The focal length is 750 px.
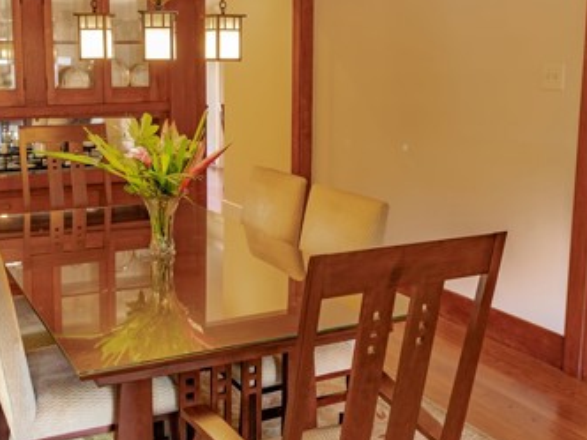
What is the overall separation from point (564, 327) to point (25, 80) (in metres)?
3.31

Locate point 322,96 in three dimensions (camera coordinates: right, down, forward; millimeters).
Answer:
(203, -882, 5312)

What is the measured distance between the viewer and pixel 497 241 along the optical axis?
1.65 m

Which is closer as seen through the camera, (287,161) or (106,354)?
(106,354)

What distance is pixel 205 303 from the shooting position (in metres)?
2.44

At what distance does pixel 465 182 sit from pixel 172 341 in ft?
8.37

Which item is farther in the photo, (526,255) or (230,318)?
(526,255)

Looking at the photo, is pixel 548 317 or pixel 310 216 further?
pixel 548 317

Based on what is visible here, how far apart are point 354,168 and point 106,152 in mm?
2629

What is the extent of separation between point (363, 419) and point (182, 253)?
1.55m

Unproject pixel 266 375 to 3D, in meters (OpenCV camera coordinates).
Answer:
(-0.10, 0.55, 2.68)

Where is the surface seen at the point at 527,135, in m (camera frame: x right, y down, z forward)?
(1.16, -0.43, 3.85)

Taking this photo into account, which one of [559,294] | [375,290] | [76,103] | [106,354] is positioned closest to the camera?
[375,290]

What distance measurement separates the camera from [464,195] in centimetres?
426

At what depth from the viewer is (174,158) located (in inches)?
108

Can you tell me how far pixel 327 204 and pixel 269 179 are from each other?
51 cm

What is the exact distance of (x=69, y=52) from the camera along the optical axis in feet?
15.0

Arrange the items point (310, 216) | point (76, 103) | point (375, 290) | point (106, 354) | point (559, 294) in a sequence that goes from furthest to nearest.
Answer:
point (76, 103)
point (559, 294)
point (310, 216)
point (106, 354)
point (375, 290)

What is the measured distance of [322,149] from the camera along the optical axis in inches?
212

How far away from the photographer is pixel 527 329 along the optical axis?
3977 millimetres

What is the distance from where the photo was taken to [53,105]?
454 cm

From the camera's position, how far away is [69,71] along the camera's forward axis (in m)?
4.59

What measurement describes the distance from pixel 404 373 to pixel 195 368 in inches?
26.6
